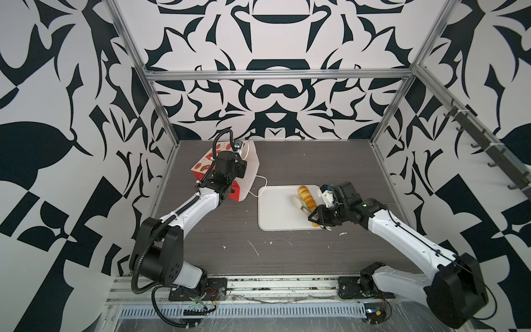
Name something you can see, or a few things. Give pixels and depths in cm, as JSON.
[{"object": "small electronics board with wires", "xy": [375, 312], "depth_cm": 71.3}]
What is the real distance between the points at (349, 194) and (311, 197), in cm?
33.7
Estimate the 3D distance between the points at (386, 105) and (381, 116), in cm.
7.7
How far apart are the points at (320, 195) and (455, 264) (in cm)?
41.7
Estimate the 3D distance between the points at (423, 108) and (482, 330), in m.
0.795
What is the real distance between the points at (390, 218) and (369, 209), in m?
0.054
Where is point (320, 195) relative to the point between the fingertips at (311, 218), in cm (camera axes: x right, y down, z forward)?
2.7, -9.5, -2.8
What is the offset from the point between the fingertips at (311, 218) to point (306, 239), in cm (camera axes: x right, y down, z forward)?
-0.7, 10.4, 5.9
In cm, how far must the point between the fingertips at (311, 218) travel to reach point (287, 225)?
13.0
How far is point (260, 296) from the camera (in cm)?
74.1
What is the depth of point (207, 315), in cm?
70.3
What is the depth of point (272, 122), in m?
1.173
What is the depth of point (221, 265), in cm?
81.0
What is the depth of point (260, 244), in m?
0.863
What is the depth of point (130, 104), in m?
0.878
